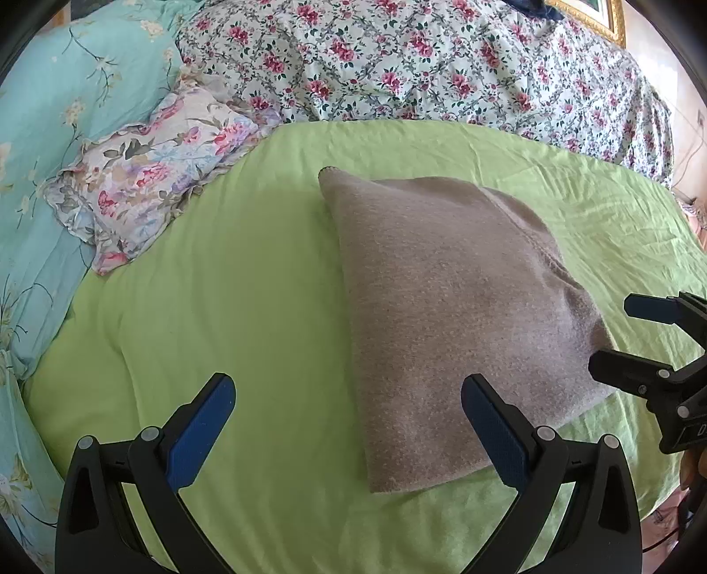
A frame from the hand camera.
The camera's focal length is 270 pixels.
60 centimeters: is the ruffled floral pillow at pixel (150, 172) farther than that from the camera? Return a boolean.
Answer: false
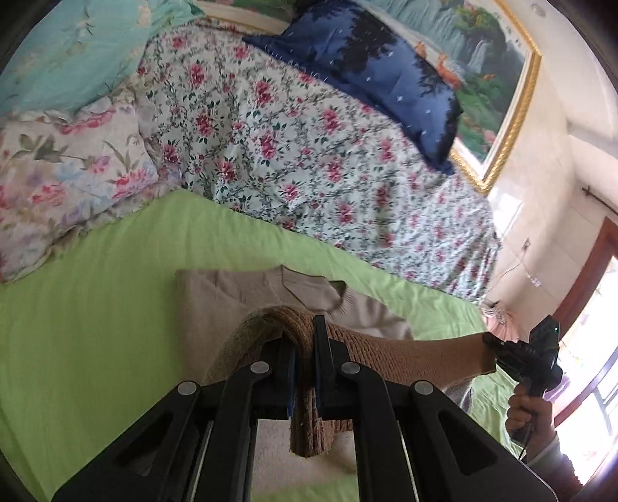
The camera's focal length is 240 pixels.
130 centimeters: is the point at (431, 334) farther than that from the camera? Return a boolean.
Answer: false
